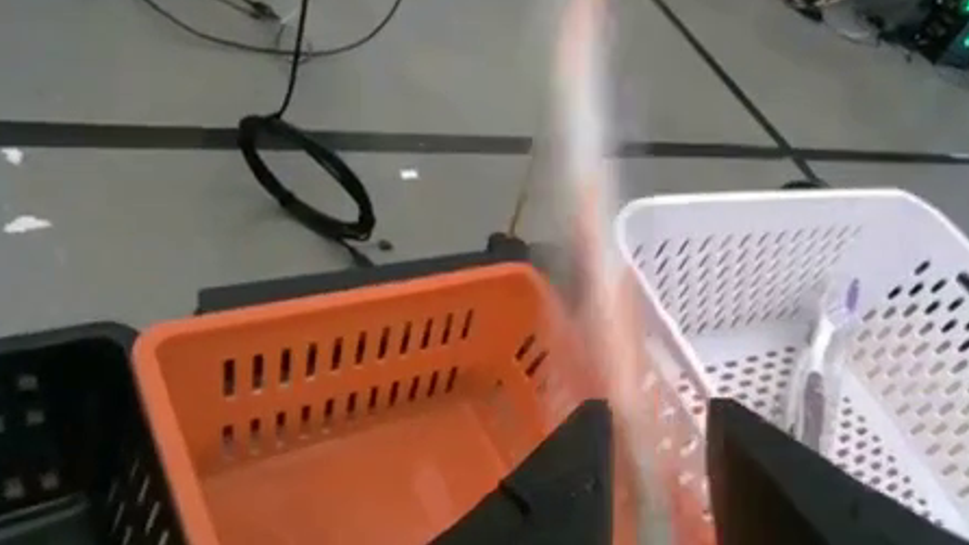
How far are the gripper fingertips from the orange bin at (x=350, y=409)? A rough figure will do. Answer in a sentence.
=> From the fingertips, the distance to the orange bin comes to 5 inches.
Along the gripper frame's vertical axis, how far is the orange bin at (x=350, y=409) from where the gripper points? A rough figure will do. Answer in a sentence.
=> For the arm to point straight at the orange bin at (x=350, y=409), its up/down shift in gripper coordinates is 2 inches down.
